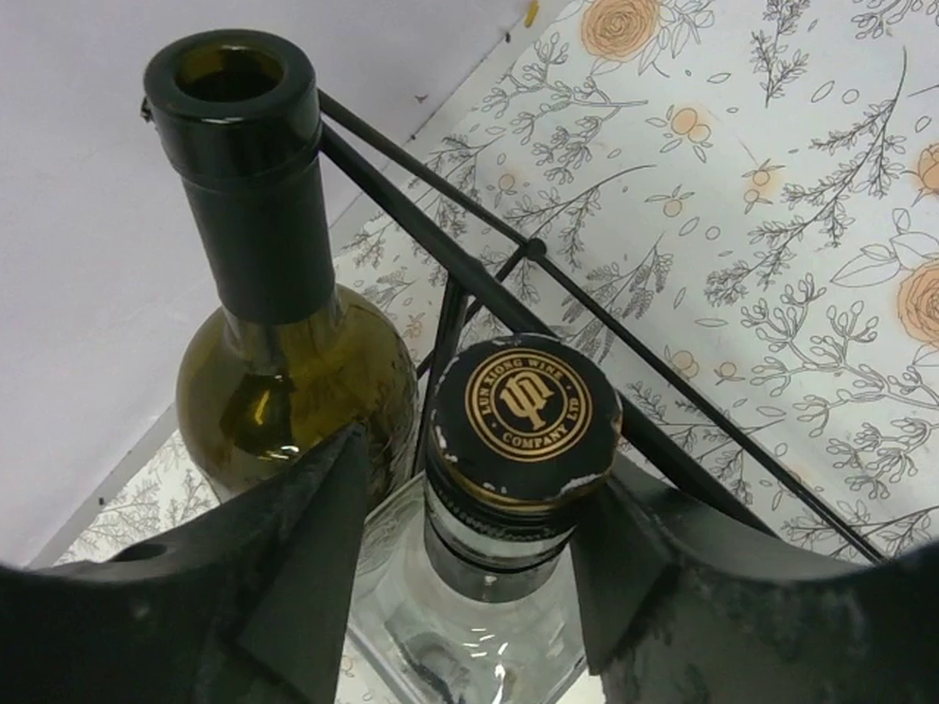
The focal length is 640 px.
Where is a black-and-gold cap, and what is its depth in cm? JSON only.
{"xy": [527, 402], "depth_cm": 9.5}
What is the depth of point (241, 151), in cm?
11.2
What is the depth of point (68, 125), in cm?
24.9
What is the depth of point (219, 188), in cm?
11.9
